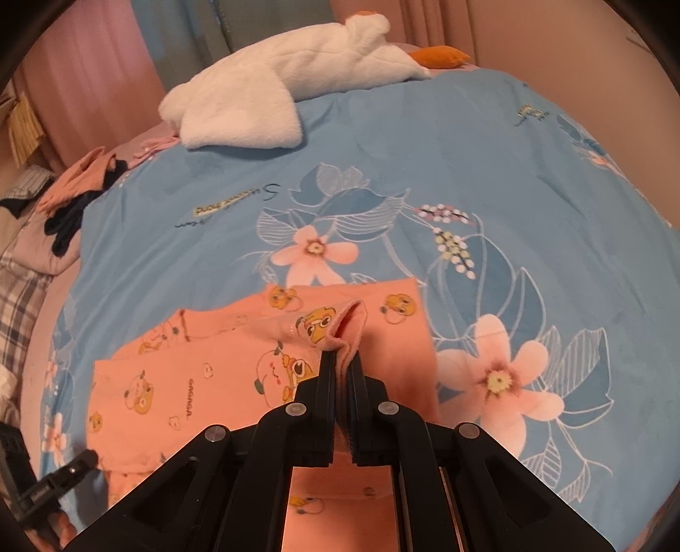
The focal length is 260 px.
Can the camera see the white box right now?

No

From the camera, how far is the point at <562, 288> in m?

0.175

